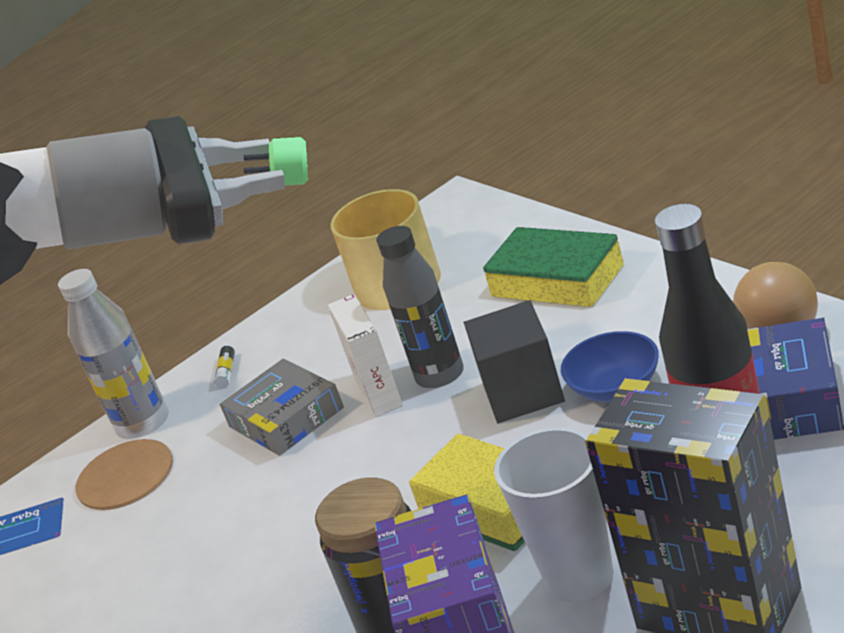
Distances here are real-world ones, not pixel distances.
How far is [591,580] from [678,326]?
18.5cm

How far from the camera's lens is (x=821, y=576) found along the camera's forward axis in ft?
3.369

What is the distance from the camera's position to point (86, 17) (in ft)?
14.425

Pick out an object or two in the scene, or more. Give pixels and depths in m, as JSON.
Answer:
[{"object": "box", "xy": [695, 508], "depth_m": 0.931}]

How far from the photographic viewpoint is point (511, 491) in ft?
3.330

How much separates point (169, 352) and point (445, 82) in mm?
988

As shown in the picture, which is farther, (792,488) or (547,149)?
(547,149)

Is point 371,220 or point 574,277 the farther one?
point 371,220

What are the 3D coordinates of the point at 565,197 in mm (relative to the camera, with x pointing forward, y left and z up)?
(2830, -264, 219)

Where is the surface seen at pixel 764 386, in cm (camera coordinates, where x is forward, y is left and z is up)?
(113.8, -25.3, -5.2)

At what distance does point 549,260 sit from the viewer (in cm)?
137.6

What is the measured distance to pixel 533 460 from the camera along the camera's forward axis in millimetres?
1066

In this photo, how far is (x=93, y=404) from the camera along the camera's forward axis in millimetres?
2686

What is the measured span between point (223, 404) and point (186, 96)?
2.484 m

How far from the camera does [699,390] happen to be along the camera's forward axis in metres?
0.953

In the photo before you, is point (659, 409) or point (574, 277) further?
point (574, 277)

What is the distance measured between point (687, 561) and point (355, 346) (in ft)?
1.310

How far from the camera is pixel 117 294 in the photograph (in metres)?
2.994
